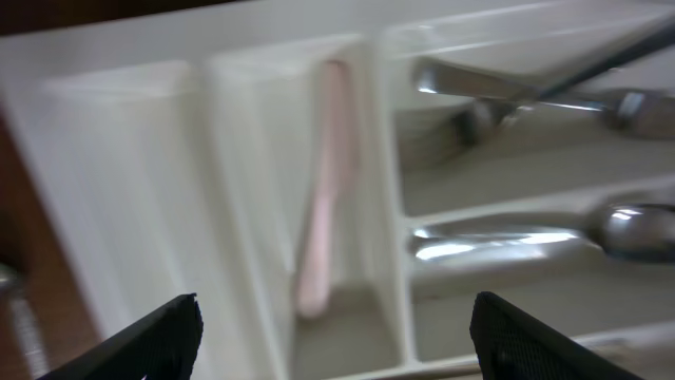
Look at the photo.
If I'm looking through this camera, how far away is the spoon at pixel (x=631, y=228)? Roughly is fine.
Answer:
Around 23 cm.
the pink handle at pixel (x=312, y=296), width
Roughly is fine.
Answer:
Around 2 cm.
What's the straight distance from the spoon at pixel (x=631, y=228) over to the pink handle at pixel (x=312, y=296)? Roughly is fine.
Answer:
Around 23 cm.
